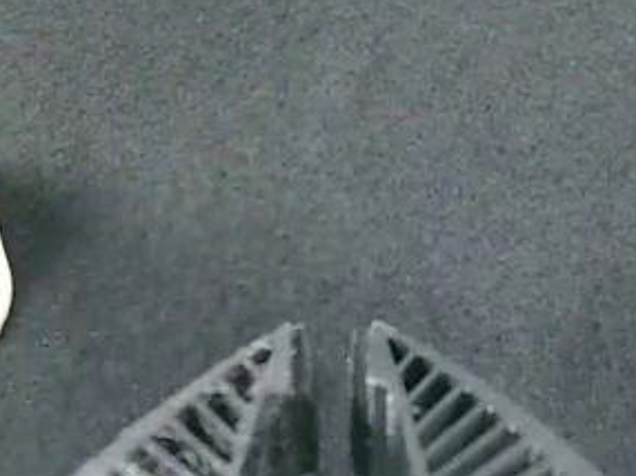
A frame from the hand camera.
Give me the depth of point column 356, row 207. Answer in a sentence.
As far as I can tell, point column 356, row 207 is 0.203 m from the camera.
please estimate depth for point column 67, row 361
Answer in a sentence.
Point column 67, row 361 lies at roughly 0.208 m from the camera.
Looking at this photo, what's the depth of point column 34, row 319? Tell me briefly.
The depth of point column 34, row 319 is 0.216 m.
